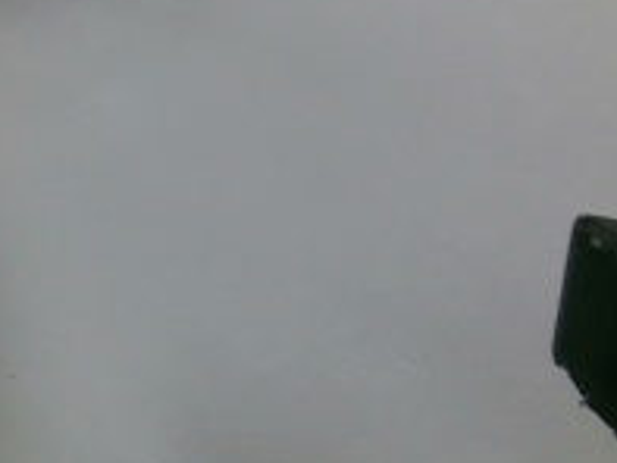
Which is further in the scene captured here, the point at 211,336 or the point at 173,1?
the point at 173,1

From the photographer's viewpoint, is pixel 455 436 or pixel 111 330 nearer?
pixel 455 436

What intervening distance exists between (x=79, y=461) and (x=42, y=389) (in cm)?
2.5

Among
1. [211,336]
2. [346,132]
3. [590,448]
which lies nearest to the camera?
[590,448]

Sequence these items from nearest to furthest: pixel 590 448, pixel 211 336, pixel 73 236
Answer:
pixel 590 448
pixel 211 336
pixel 73 236

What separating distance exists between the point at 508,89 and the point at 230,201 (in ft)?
0.415

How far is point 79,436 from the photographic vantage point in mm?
164

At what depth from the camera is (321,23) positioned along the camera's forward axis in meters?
0.329

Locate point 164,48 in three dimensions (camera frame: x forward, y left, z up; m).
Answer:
(0.311, 0.068, 0.086)

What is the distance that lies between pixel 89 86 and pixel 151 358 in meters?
0.152

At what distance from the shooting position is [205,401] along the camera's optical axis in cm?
17.3

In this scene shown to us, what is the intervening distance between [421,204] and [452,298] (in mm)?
40

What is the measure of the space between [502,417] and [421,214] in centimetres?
7.4

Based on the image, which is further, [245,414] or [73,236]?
[73,236]

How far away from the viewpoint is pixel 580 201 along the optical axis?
0.764 ft

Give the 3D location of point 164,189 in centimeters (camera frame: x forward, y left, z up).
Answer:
(23.5, 5.1, 1.5)

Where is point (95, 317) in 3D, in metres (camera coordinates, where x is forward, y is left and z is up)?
(0.192, 0.062, -0.025)

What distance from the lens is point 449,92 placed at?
28.2 centimetres

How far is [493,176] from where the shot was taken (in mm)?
242

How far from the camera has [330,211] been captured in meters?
0.228

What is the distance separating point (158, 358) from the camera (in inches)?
7.19

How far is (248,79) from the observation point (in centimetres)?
29.0

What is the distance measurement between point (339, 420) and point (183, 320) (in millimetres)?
52
